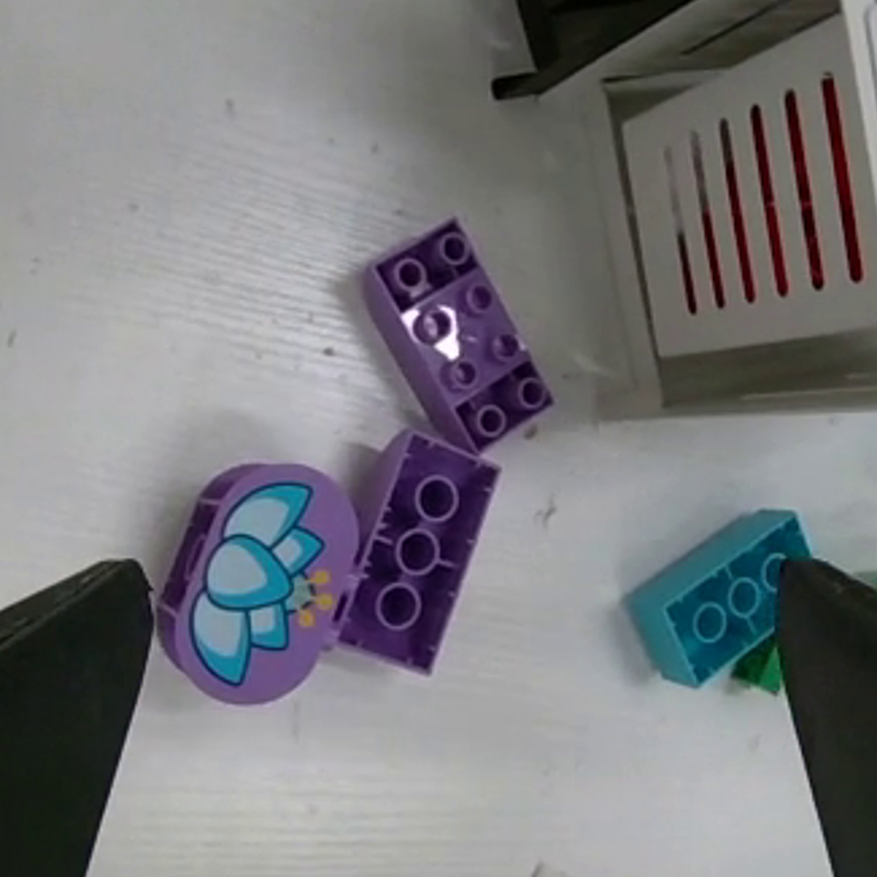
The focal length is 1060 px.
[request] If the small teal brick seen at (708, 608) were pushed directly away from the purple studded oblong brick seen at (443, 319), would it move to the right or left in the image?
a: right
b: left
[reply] a
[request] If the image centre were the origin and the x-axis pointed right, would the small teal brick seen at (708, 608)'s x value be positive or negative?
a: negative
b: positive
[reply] b
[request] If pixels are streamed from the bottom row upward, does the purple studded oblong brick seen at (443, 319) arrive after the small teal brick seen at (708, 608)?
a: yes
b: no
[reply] a
